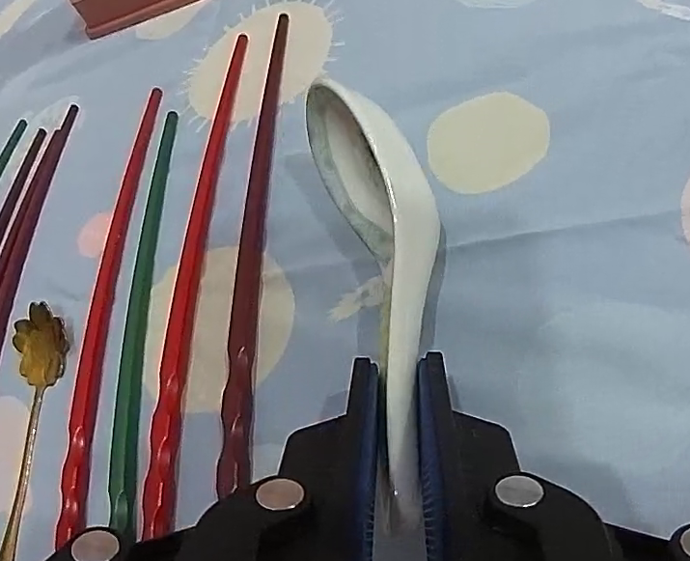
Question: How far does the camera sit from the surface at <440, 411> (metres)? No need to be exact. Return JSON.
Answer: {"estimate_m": 0.10}

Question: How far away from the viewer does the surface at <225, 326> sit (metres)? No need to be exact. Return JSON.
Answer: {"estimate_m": 0.16}

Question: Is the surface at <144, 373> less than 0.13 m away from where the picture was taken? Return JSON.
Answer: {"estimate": false}

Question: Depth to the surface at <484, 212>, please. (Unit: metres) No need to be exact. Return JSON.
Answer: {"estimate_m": 0.15}

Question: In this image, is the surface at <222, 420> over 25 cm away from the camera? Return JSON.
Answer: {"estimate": false}

